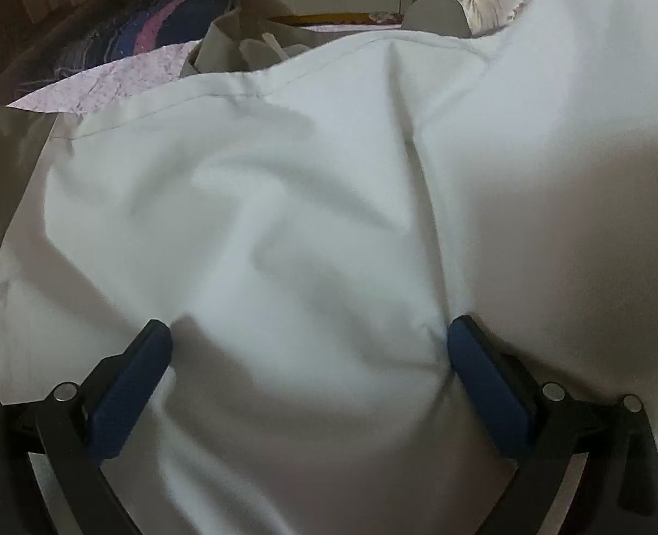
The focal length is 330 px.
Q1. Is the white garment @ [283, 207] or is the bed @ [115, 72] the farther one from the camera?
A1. bed

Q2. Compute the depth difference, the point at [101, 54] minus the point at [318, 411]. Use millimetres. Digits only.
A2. 694

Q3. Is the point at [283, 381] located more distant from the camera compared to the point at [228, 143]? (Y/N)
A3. N

